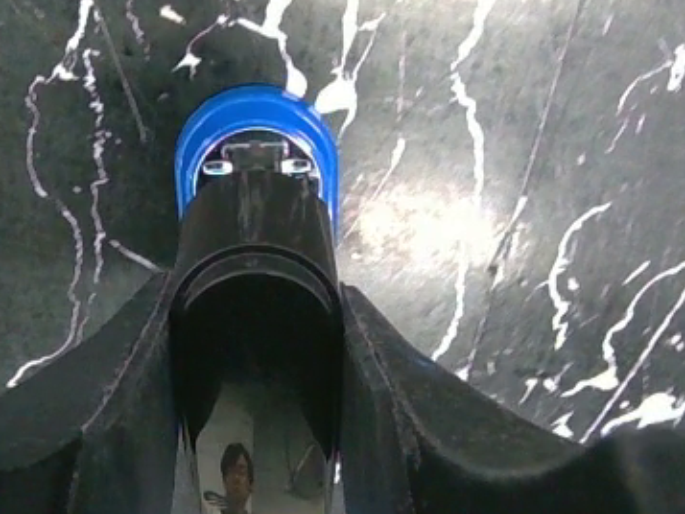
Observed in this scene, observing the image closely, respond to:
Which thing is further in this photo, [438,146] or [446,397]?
[438,146]

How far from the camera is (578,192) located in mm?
187

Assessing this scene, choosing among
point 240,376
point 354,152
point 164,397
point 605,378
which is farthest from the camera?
point 605,378

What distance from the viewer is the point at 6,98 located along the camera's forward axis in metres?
0.159

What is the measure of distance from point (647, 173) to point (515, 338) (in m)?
0.052

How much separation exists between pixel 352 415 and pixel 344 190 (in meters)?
0.101

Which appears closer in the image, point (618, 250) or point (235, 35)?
point (235, 35)

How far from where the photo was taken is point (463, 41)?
0.550 ft

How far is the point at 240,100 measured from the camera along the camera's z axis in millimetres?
156

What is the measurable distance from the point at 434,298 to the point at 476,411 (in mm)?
110

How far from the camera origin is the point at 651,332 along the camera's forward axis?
0.675ft

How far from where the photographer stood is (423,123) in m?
0.174

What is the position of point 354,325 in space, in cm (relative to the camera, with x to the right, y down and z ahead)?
(0.2, 1.0, 11.8)

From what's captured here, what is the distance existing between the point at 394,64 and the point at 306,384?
0.316 ft

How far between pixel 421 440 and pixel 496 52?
0.386 feet

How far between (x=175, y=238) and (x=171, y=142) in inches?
0.94

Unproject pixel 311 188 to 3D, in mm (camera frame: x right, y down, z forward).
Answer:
(-6, -14, 155)

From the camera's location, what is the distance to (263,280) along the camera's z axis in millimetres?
113

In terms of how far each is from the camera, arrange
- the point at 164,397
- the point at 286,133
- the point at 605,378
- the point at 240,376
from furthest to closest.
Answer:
the point at 605,378 → the point at 286,133 → the point at 240,376 → the point at 164,397

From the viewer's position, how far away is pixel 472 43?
0.552ft

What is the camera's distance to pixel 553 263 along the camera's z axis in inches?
7.62

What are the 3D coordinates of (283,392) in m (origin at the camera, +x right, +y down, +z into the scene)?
(-0.010, 0.022, 0.123)

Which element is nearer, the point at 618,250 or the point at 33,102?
the point at 33,102
